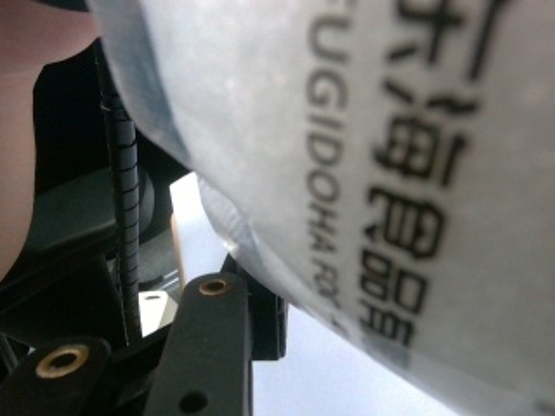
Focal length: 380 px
Question: Along the viewing direction, how far away is the surface at (97, 184)? Use mm. Return JSON.
Answer: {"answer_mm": 299}

Question: What distance is the surface at (92, 288) from the camera at? Use mm. Return JSON.
Answer: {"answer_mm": 301}

Question: how far away is the surface at (273, 397) from the camera in this shot
Use mm. Return JSON.
Answer: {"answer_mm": 215}

Question: The surface at (61, 259) — depth? Use mm. Return JSON.
Answer: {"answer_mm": 264}

Question: farther from camera: the surface at (352, 356) than the surface at (51, 257)? Return JSON.
Answer: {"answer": false}

Question: is the surface at (44, 305) closer than 700 mm to the camera
Return JSON.
Answer: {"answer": true}

Question: How much distance lies between the surface at (61, 259) and the surface at (352, 356), point to point? Use mm. Return JSON.
Answer: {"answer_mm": 201}

